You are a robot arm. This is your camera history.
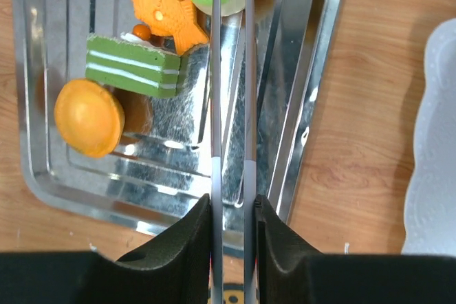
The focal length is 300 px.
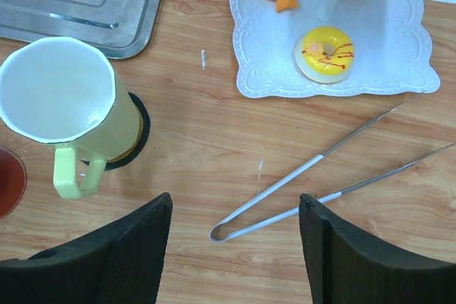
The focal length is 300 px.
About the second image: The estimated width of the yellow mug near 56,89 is 0.074 metres.
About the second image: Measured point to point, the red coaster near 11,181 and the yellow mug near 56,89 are 0.125 metres apart.
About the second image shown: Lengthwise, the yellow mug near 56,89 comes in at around 0.136 metres.
